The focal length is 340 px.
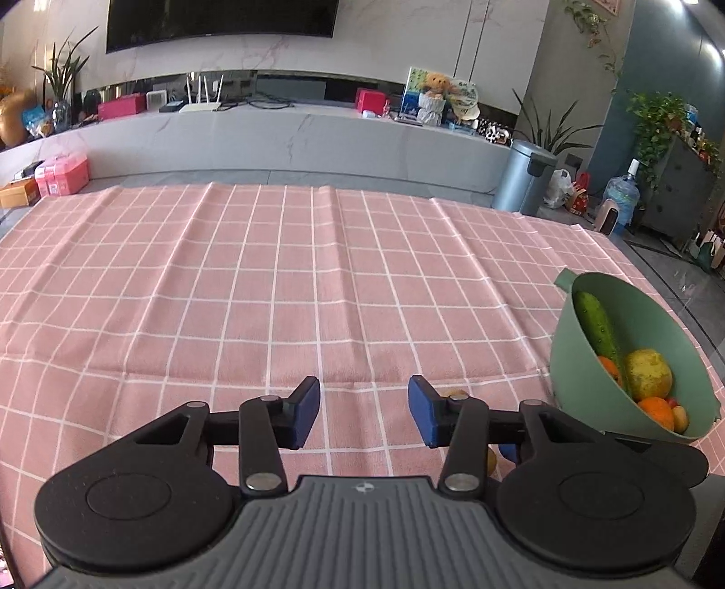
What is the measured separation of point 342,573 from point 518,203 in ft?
5.59

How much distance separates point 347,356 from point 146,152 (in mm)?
1654

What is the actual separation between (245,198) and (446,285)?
28.6cm

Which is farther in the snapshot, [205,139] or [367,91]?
[367,91]

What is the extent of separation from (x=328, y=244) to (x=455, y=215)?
0.22 metres

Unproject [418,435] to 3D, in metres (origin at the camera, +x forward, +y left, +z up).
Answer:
(0.216, -0.037, -0.089)

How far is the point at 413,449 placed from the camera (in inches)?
8.15

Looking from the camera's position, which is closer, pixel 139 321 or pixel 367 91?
pixel 139 321

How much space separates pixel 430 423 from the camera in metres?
0.10

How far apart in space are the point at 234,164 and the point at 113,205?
1.22 m

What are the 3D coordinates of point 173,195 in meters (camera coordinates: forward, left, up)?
(0.406, 0.270, 0.153)

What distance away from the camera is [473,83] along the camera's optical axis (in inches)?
60.21

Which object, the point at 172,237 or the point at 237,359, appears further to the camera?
the point at 172,237

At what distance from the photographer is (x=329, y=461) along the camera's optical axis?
0.628ft

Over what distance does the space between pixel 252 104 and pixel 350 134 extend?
51.4 centimetres

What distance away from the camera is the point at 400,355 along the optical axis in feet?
0.87

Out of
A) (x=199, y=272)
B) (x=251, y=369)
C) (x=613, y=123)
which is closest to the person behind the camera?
(x=251, y=369)

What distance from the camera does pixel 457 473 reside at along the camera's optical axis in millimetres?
63

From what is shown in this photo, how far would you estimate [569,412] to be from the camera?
222 millimetres

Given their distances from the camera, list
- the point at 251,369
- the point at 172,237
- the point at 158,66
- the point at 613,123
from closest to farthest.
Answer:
the point at 251,369 < the point at 172,237 < the point at 158,66 < the point at 613,123

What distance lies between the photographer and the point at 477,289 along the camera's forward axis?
0.35 m

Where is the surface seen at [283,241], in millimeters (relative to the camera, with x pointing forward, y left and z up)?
(359, 89, 69)

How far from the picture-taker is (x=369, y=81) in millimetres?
1524
